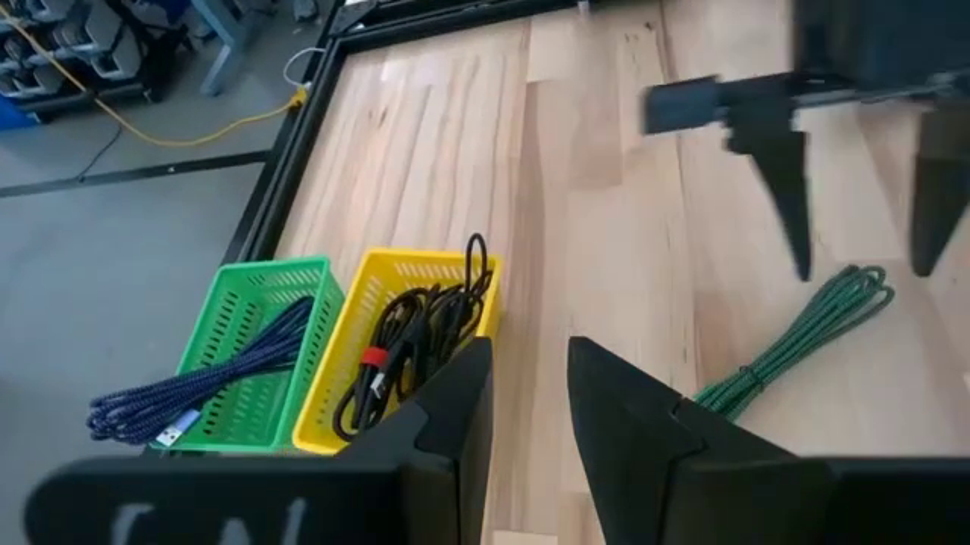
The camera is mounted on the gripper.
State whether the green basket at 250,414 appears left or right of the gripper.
left
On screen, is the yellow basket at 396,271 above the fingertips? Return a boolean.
true
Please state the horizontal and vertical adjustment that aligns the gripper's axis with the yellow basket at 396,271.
8.4 cm left, then 7.3 cm down
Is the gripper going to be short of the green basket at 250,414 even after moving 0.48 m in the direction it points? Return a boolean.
false
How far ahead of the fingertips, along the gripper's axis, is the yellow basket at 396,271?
around 26.9 cm
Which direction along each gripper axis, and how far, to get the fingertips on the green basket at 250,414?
20.4 cm left, then 18.4 cm down, then 23.7 cm forward
